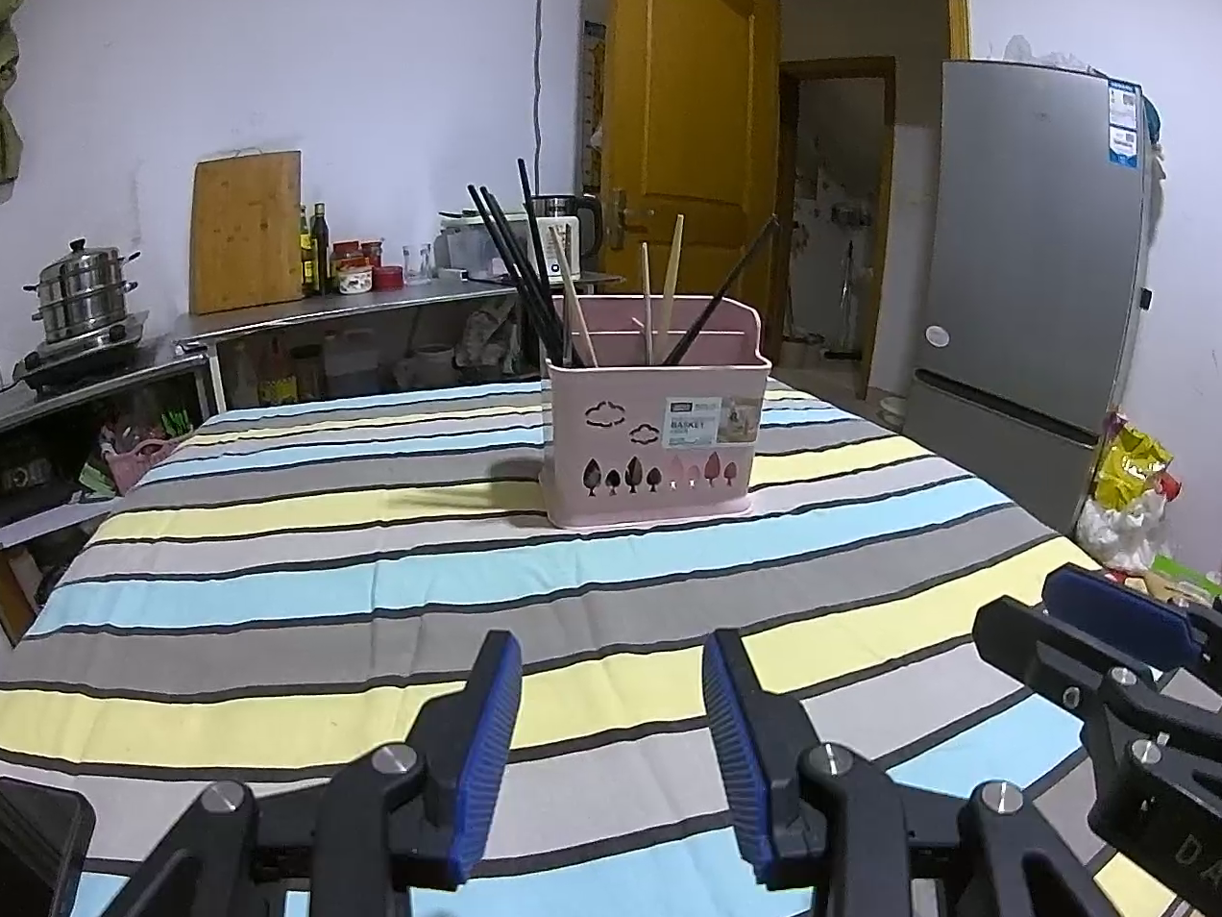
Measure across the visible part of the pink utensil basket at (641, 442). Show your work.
Actual span ≈ 14.4 cm
Opposite edges: (542, 410), (760, 415)
Span in pixels = sqrt((760 - 542)^2 + (415 - 410)^2) = 218 px
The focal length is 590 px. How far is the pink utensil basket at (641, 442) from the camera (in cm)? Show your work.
Depth = focal length * actual span / span in pixels = 590 * 14.4 / 218 = 39.0 cm
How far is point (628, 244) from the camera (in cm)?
170.1
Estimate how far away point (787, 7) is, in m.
2.56
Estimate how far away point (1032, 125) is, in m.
0.80
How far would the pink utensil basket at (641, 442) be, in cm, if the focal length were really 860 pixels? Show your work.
Depth = focal length * actual span / span in pixels = 860 * 14.4 / 218 = 56.8 cm
